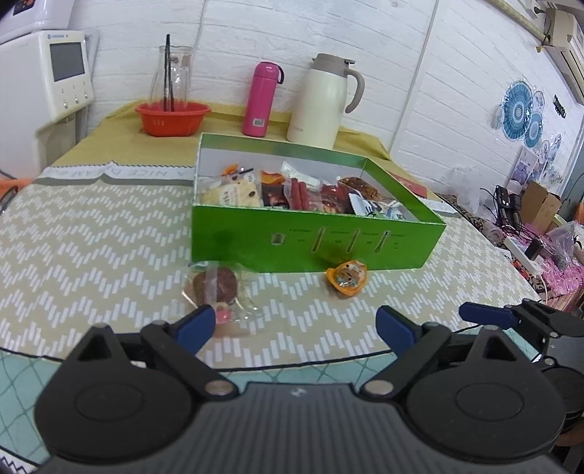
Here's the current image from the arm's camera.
**How far into the scene is point 379,62, counting from the camera (inches)? No need to be exact.**
about 27 inches

**From the camera's point of view, is point 371,252 or point 178,420 farther away?**
point 371,252

**distance camera point 360,288
Give it in inches. No need to be exact.**
about 10 inches

